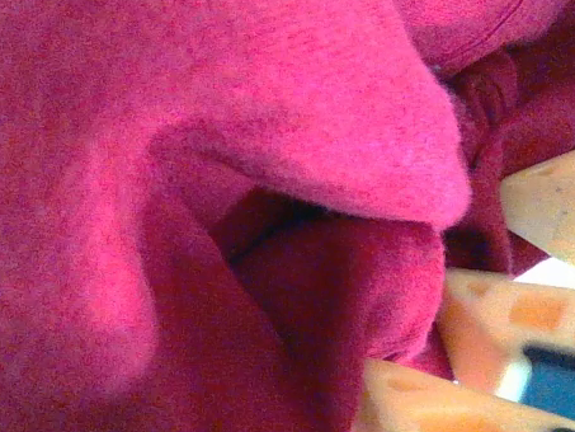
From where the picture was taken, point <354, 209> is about 3 in away.
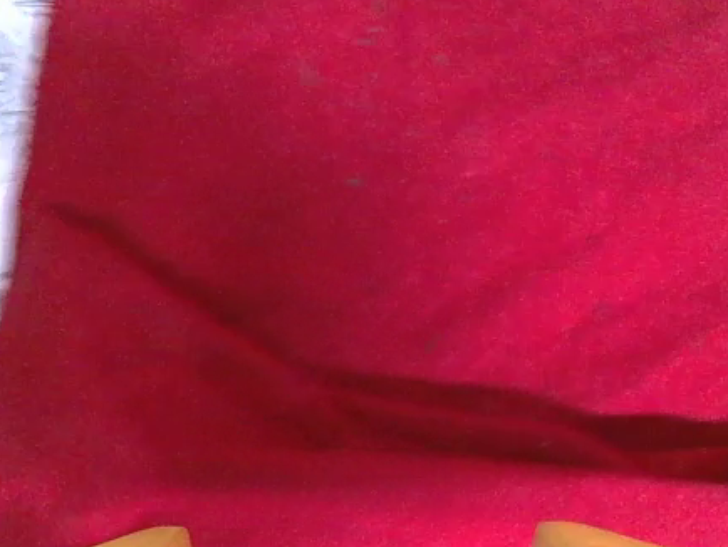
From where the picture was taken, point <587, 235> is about 7 in away.
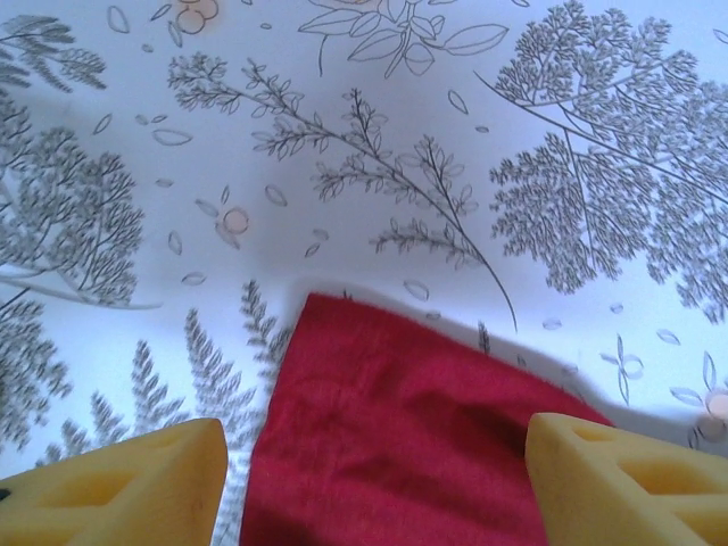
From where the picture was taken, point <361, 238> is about 5 in away.
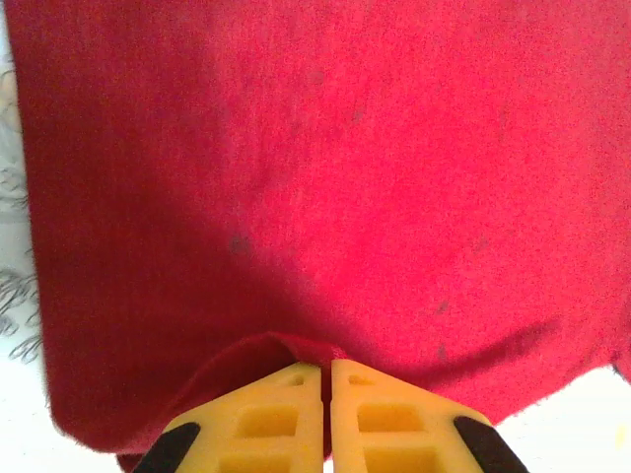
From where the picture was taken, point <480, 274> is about 8 in away.
